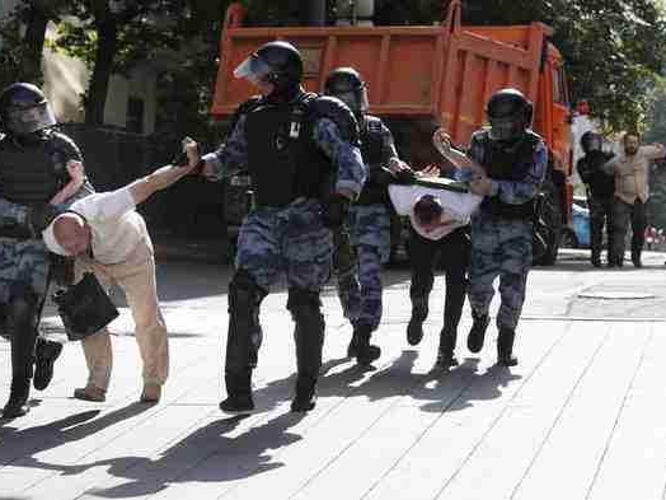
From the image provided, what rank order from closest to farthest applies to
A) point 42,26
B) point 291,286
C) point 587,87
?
point 291,286 → point 42,26 → point 587,87

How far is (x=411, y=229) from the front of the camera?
986 centimetres

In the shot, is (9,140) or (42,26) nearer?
(9,140)

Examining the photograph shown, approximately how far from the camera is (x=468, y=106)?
59.3 feet

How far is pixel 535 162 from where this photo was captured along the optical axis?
920 cm

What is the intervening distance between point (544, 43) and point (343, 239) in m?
11.5

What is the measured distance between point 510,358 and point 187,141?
287 cm

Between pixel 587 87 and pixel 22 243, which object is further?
pixel 587 87

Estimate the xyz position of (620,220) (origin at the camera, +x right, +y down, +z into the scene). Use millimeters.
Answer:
(3589, -364, 20649)

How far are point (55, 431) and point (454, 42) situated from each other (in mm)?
11122

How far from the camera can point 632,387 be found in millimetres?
8337

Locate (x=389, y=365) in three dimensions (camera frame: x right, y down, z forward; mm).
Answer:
(324, 663, 9481)

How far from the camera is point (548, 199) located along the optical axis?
20655 mm

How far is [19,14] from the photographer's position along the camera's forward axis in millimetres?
23609

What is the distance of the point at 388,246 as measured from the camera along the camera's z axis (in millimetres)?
9684

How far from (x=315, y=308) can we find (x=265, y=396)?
810mm

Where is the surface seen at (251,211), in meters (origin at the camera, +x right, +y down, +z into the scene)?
(-0.38, -0.18, 7.68)

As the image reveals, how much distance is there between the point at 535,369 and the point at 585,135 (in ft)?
43.4

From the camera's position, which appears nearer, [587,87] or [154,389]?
[154,389]

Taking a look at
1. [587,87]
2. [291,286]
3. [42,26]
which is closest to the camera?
[291,286]

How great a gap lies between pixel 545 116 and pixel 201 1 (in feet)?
22.5

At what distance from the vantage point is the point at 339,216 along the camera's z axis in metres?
7.36

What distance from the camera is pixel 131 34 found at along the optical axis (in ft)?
88.7
